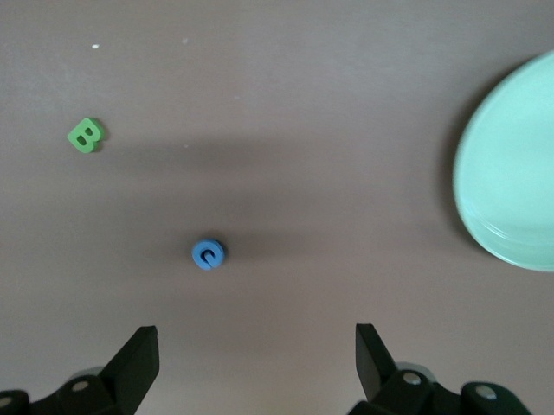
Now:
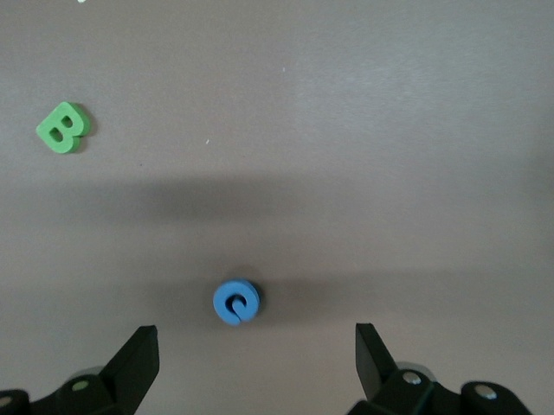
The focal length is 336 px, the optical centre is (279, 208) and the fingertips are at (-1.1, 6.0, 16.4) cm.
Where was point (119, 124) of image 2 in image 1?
[124, 132]
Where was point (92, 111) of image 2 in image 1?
[106, 123]
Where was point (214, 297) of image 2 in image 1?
[192, 251]
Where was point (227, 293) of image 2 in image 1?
[201, 249]
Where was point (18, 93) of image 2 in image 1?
[53, 112]
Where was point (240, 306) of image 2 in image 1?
[210, 257]
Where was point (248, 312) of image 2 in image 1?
[216, 261]
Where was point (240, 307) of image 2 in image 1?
[210, 258]
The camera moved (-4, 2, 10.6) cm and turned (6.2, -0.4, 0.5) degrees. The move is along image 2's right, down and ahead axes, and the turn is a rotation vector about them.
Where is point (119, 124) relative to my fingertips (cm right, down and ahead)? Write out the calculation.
Same point in image 1: (124, 132)
Lens distortion: small
Without the rotation = (124, 132) rotated by (-6.2, 0.4, -0.5) degrees = (129, 171)
Disparity in y = 171 - 124 = 47 px
Pixels from centre = 171 - 208 = -37 px
Depth = (focal length * move down - pixels from centre * move ahead) / disparity = (336 * 2 - (-37) * 10.6) / 47 = (672 - (-392.2)) / 47 = 1064.2 / 47 = 22.6 cm
Right of the camera ≈ -10.9 cm
Down from the camera ≈ -5.8 cm
Offset = (right, down, depth) - fingertips = (-10.9, -5.8, 22.6) - (-1.1, 6.0, 16.4) = (-9.8, -11.8, 6.2) cm
Would closing now pinch that exact spot? no
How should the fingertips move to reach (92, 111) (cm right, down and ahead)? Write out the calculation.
Same point in image 1: (106, 123)
Lens distortion: small
Without the rotation = (106, 123) rotated by (-6.2, 0.4, -0.5) degrees = (112, 162)
Disparity in y = 162 - 111 = 51 px
Pixels from centre = 162 - 208 = -46 px
Depth = (focal length * move down - pixels from centre * move ahead) / disparity = (336 * 2 - (-46) * 10.6) / 51 = (672 - (-487.6)) / 51 = 1159.6 / 51 = 22.7 cm
Right of the camera ≈ -12.8 cm
Down from the camera ≈ -6.7 cm
Offset = (right, down, depth) - fingertips = (-12.8, -6.7, 22.7) - (-1.1, 6.0, 16.4) = (-11.7, -12.7, 6.3) cm
Would closing now pinch that exact spot? no
